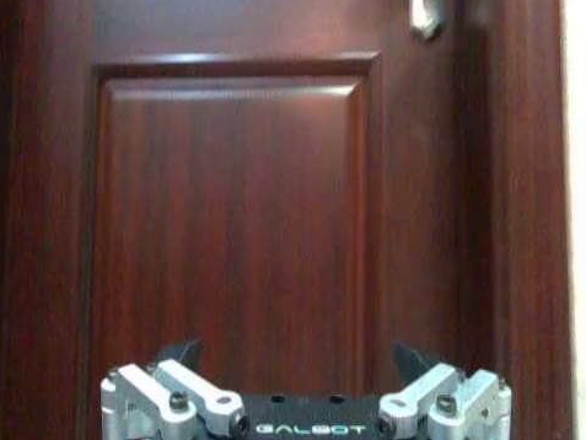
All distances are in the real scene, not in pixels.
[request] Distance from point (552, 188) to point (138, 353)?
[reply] 559 mm
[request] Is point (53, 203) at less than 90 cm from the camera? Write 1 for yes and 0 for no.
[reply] 1
